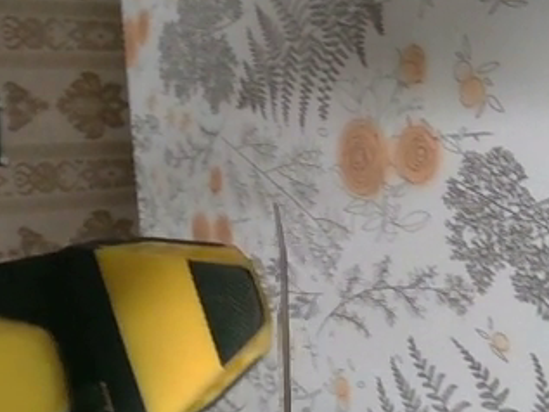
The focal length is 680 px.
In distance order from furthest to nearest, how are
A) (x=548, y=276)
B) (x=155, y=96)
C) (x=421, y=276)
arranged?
(x=155, y=96) → (x=421, y=276) → (x=548, y=276)

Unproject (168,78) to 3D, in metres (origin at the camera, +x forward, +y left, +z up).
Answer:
(0.560, 0.087, 0.105)

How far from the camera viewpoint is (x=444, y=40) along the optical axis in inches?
11.28

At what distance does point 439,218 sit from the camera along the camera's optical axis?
29.8cm

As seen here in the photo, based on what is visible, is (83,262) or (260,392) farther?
(260,392)

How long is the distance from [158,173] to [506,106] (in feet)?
1.280

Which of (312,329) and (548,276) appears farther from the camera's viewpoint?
(312,329)

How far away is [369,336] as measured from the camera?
0.350 m

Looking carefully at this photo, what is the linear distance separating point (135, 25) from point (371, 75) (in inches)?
13.72

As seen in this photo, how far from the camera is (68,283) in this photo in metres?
0.208

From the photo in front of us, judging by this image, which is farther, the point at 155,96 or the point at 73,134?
the point at 73,134

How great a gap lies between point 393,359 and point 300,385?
0.323ft

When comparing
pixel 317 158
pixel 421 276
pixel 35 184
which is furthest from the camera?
pixel 35 184

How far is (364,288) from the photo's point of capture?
351 mm

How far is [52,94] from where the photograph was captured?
2.227 feet

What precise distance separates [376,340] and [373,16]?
16.1cm

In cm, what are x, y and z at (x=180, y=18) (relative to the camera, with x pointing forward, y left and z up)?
(52.7, 7.2, 14.5)

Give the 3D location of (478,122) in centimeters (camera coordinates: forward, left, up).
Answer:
(27.4, -8.3, 3.4)

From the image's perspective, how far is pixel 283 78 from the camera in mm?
402

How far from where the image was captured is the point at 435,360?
309mm

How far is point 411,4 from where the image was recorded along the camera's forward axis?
30.2 centimetres

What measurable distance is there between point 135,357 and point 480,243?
15.4cm

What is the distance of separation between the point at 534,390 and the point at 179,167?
0.359m
